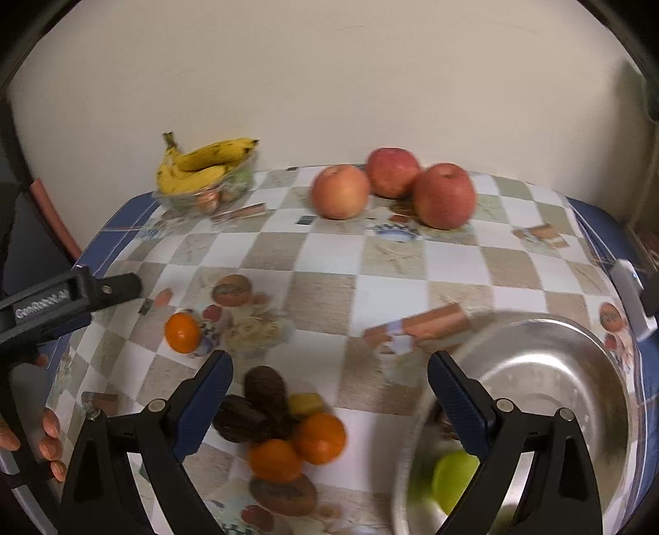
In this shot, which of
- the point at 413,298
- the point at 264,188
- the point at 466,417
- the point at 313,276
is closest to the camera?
the point at 466,417

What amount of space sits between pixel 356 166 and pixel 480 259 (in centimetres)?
26.8

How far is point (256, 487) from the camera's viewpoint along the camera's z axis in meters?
0.14

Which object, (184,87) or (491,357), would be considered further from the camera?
(184,87)

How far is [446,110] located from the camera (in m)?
0.29

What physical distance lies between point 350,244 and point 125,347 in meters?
0.30

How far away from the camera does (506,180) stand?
316 millimetres

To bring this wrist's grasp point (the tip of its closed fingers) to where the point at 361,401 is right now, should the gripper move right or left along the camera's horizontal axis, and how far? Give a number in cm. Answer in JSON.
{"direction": "right", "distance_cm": 2.4}

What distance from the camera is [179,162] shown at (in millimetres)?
367

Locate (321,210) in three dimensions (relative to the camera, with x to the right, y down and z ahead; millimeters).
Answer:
(-9, -88, 301)

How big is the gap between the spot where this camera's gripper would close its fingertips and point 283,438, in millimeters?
77

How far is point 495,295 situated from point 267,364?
8.57 inches

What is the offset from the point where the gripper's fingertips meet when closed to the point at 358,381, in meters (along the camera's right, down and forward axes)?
(0.023, 0.040, 0.056)

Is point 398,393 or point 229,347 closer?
point 398,393

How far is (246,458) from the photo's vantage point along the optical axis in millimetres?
153

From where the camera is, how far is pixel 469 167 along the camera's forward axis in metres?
0.35

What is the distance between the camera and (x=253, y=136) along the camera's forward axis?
39.2cm

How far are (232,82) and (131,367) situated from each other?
45.8 cm

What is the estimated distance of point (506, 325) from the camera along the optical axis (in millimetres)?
156

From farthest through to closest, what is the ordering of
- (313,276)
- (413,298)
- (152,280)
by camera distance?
(152,280)
(313,276)
(413,298)

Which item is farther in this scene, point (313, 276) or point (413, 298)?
point (313, 276)

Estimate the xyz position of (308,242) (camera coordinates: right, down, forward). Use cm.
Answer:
(-2.3, -4.7, 28.5)

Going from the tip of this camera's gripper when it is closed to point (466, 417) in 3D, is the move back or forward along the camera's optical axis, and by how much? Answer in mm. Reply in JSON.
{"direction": "back", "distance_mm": 60}

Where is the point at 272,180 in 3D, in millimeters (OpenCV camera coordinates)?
(-100, -182, 416)

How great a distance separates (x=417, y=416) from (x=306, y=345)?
111 mm

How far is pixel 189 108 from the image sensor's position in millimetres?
351

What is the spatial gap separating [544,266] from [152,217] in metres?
0.66
